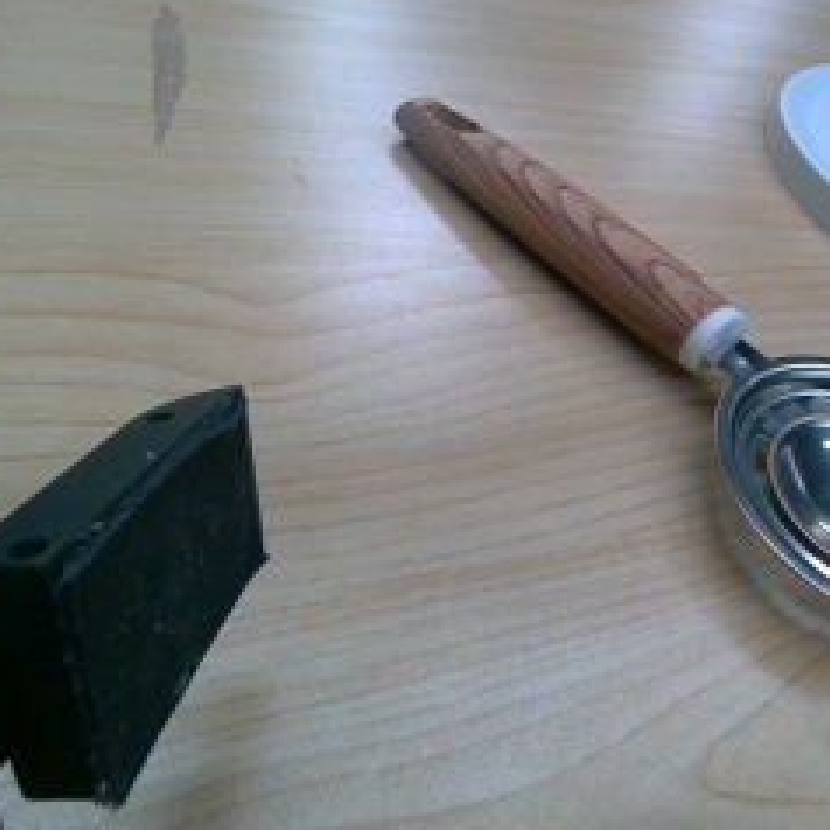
- After a pan to centre the wooden handle that stops halfway, on which side of centre does the wooden handle remain, right or left?
[A] right
[B] left
- [A]
- If you pull the wooden handle toward the centre of the photo, on which side of it are you, left or right?
[A] left
[B] right
- [A]
